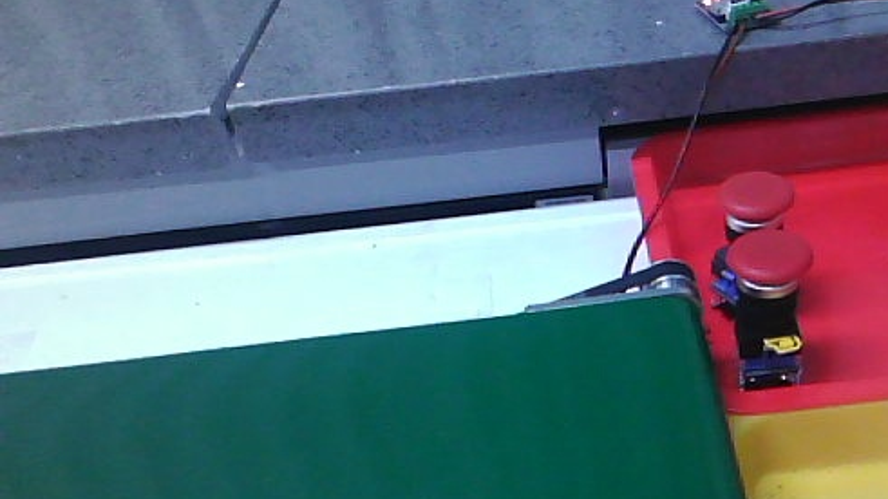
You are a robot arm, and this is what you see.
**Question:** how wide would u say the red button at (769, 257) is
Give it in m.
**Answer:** 0.037 metres

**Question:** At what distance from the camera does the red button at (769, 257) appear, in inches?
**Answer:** Roughly 15.7 inches from the viewpoint.

